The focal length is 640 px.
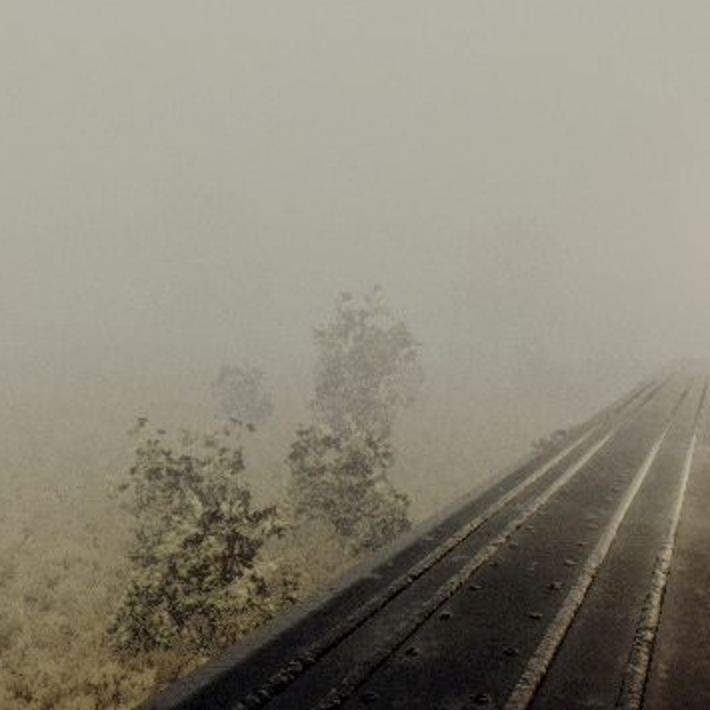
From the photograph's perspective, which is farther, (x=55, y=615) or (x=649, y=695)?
(x=55, y=615)

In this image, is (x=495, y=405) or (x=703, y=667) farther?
(x=495, y=405)

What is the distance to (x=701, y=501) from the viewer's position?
161 inches

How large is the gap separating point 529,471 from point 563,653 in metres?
3.39

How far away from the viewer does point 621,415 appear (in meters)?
8.84

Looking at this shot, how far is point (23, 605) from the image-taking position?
11.9 m

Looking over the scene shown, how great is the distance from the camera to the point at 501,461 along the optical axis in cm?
2736

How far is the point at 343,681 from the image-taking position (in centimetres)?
197

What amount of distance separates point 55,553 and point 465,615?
14.5 m

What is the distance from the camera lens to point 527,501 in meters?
4.33

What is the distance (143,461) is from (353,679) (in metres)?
12.0

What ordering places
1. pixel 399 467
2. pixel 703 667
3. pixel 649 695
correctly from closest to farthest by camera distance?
pixel 649 695
pixel 703 667
pixel 399 467

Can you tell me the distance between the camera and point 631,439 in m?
6.64

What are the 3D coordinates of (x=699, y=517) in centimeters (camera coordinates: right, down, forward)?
(210, 98, 373)

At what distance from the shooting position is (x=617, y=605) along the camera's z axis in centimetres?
249

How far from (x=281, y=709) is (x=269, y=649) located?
45 cm

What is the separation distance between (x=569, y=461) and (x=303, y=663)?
4161 millimetres

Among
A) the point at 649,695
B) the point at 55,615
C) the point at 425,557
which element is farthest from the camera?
the point at 55,615

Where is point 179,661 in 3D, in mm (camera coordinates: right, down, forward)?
(-3044, 5277, 10481)
